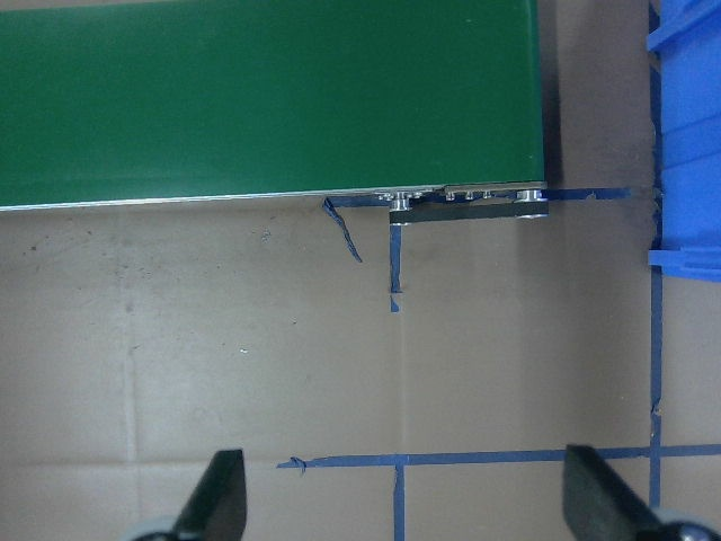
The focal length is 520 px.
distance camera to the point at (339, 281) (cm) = 47.9
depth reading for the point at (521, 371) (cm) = 48.3
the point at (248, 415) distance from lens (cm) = 48.5
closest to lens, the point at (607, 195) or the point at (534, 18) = point at (534, 18)
